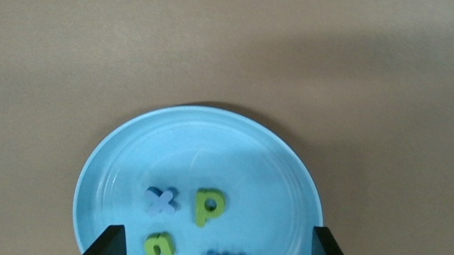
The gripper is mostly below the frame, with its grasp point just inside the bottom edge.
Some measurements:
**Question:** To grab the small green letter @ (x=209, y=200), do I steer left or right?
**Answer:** Looks like left.

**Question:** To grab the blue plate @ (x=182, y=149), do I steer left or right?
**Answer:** Looks like left.

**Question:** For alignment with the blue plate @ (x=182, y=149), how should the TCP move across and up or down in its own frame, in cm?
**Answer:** Move 3.6cm left and 3.3cm up.

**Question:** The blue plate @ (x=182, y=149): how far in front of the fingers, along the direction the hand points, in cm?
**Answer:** About 9.8cm.

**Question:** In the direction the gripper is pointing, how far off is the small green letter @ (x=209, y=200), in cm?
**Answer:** Roughly 10.2cm.

